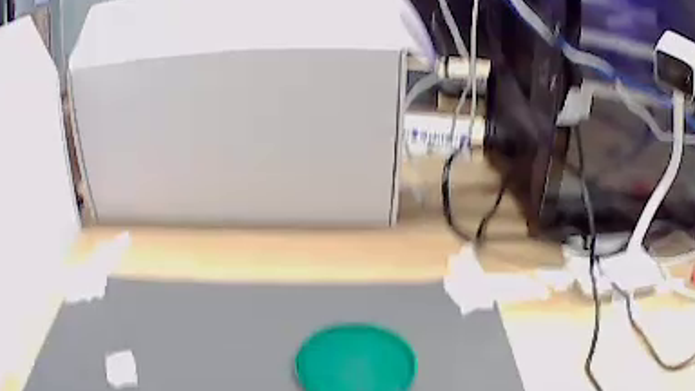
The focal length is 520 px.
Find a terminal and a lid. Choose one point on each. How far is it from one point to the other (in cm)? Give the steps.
Terminal: at (123, 368), depth: about 34.2 cm
Lid: at (355, 368), depth: about 35.2 cm
Gap across the image: about 17.7 cm
Depth gap = 35.2 - 34.2 = 1.0 cm
Straight-line distance = sqrt(gap across the image^2 + depth gap^2) = sqrt(17.7^2 + 1.0^2) = 17.7 cm
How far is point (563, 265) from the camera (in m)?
0.465
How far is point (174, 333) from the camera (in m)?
0.381
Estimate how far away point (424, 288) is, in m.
0.439
